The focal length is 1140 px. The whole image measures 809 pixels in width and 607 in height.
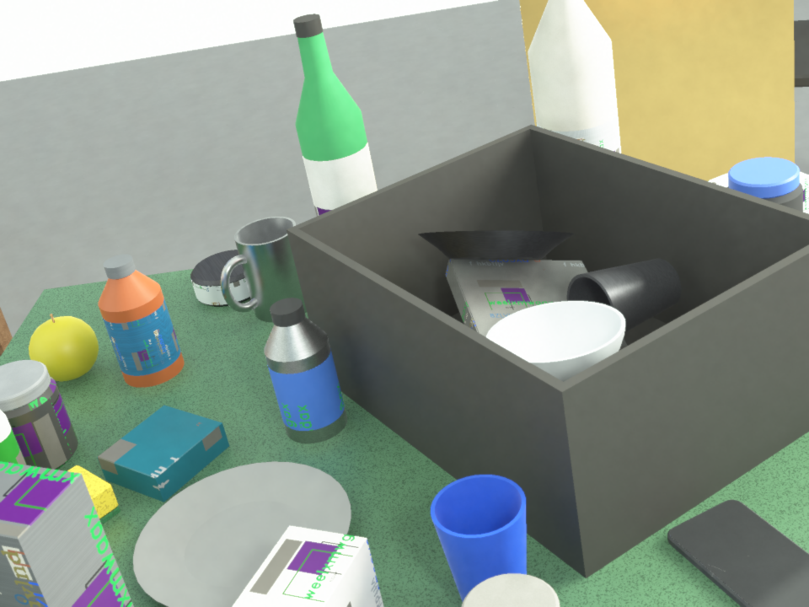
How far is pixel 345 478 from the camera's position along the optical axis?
1008 millimetres

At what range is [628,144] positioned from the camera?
8.411ft

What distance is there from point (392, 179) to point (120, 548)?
2822 millimetres

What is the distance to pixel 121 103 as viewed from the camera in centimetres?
499.9

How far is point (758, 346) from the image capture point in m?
0.874

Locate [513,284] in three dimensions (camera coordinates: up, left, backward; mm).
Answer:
(18, -105, -1097)

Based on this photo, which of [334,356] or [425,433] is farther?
[334,356]

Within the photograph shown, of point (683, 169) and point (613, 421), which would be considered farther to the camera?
point (683, 169)

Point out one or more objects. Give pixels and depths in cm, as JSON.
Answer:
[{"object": "mug", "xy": [264, 266], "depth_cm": 124.3}, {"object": "box", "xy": [163, 453], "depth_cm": 104.0}]

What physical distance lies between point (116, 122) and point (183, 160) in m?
0.702

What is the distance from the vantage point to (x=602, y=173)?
1118 millimetres

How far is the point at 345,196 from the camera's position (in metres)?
1.288

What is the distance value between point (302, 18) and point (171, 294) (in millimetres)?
378

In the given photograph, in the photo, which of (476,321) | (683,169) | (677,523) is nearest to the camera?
(677,523)

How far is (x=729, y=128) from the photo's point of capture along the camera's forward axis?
2535 mm

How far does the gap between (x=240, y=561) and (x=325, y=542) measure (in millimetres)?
140

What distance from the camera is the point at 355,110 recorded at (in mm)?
1265

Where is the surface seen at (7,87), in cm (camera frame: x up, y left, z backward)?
(105.9, 194.6, -556.7)
